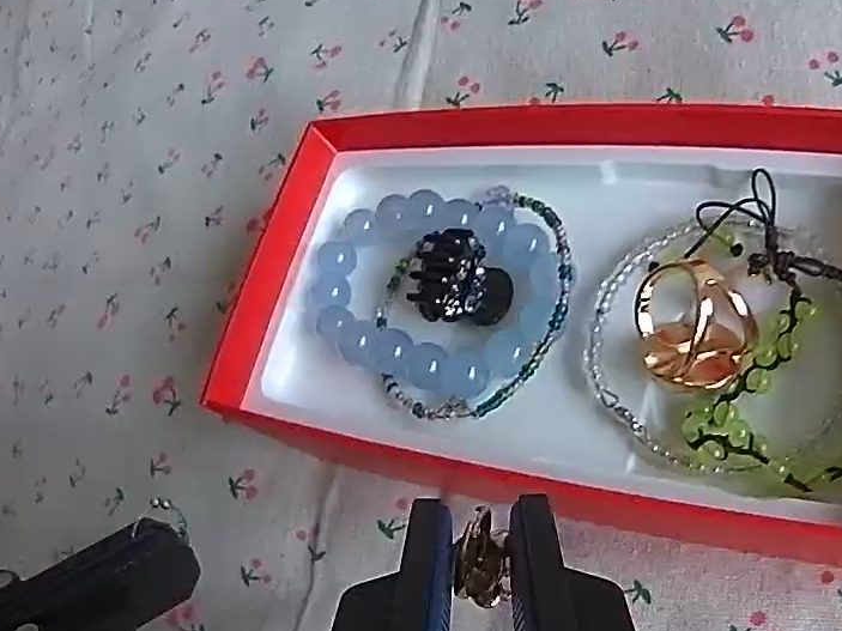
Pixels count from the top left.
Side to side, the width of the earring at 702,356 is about 2.6 cm.
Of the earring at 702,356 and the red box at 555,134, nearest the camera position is the earring.
